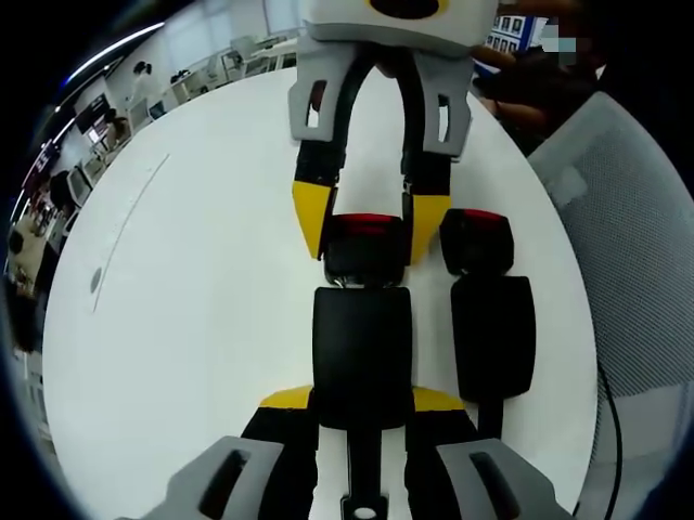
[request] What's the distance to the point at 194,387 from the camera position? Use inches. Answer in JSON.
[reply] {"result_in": 5.0}
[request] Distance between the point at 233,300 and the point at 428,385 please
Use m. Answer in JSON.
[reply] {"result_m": 0.148}
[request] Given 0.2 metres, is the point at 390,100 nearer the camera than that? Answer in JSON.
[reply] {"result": false}
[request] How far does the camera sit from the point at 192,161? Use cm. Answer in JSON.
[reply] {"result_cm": 23.3}
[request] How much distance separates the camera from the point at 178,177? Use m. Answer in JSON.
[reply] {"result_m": 0.222}
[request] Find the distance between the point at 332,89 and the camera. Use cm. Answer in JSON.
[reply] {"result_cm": 9.2}
